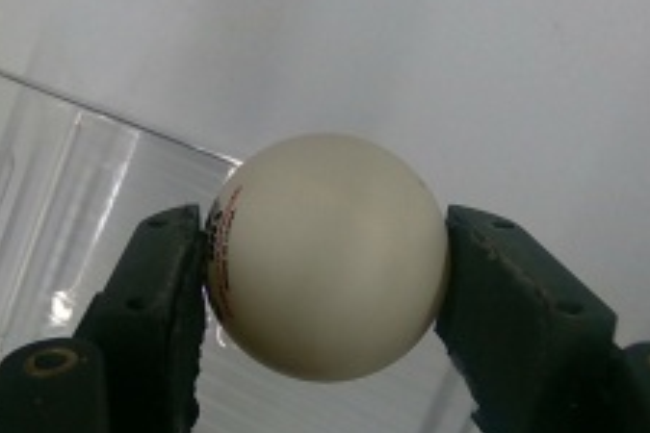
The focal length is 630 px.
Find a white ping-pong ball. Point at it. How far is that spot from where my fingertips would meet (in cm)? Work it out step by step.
Where the fingertips would meet: at (322, 258), depth ≈ 11.4 cm
White ping-pong ball: at (327, 261), depth ≈ 7.8 cm
Ahead = object depth - fingertip depth = 7.8 - 11.4 = -3.6 cm
Right of the fingertips ≈ -0.2 cm
Down from the fingertips ≈ -0.2 cm
Straight-line distance = √(ahead² + right² + down²) = √((-3.6)² + (-0.2)² + (-0.2)²) = 3.6 cm
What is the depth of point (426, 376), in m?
0.282
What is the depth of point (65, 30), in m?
0.339
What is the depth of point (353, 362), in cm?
8.1
